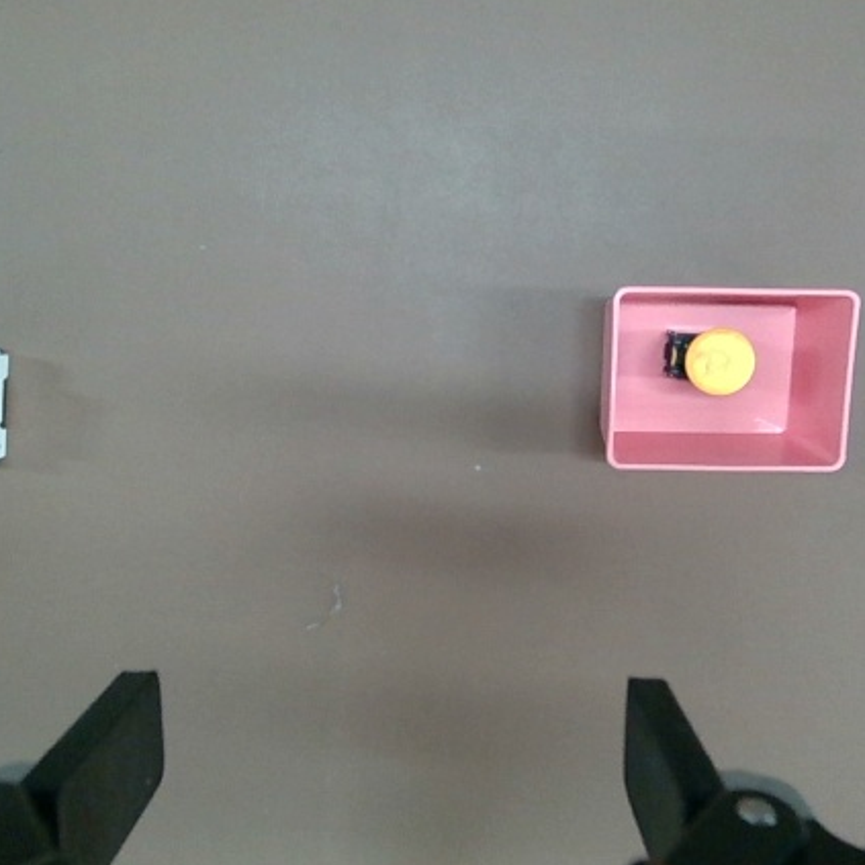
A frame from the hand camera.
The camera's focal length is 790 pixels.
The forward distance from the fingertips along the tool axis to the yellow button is 29.6cm.
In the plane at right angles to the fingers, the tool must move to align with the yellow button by 16.8cm to the right and 5.6cm up.
